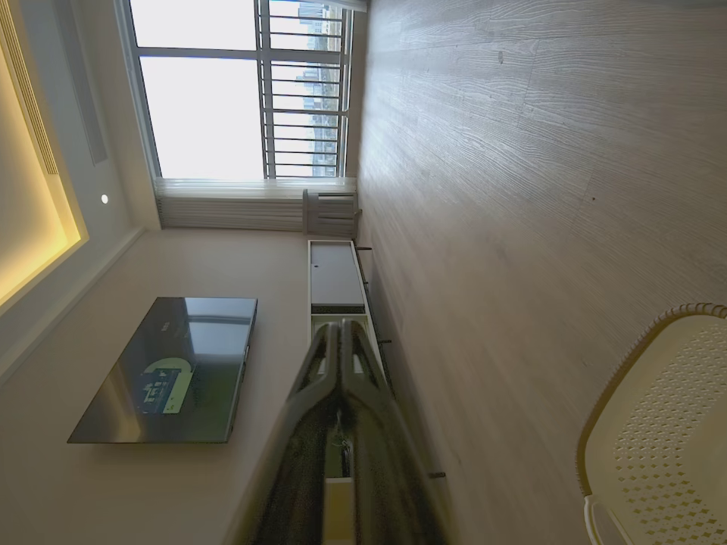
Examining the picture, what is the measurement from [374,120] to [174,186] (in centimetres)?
218.3

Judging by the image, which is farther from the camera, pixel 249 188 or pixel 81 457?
pixel 249 188

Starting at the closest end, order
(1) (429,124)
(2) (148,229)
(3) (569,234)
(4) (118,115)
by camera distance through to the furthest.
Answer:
(3) (569,234) < (1) (429,124) < (4) (118,115) < (2) (148,229)

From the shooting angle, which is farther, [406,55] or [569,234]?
[406,55]

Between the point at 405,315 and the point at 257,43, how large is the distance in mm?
3013

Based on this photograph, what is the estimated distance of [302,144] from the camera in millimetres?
3875

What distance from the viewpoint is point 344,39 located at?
3.420 m

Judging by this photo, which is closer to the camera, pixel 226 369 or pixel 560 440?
pixel 560 440

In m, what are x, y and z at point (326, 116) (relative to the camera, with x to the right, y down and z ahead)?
(-0.376, -1.586, 3.770)

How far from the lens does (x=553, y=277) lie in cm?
80.5

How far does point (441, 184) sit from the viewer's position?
1.465m

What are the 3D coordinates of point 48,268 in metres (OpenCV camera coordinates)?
(-2.327, -0.030, 2.575)

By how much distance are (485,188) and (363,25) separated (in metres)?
2.910

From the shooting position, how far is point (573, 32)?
2.375ft

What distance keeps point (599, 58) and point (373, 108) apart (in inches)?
97.71

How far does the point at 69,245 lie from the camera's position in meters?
2.925

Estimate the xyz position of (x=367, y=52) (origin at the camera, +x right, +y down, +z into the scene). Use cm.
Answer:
(3.2, -188.1, 318.7)

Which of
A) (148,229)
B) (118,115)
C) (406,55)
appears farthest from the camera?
(148,229)

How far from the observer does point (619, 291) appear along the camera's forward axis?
24.99 inches

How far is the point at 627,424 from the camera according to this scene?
438mm

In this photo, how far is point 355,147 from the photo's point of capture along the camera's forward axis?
3787 mm

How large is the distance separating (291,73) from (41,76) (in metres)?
2.067

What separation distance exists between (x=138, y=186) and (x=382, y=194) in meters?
2.653
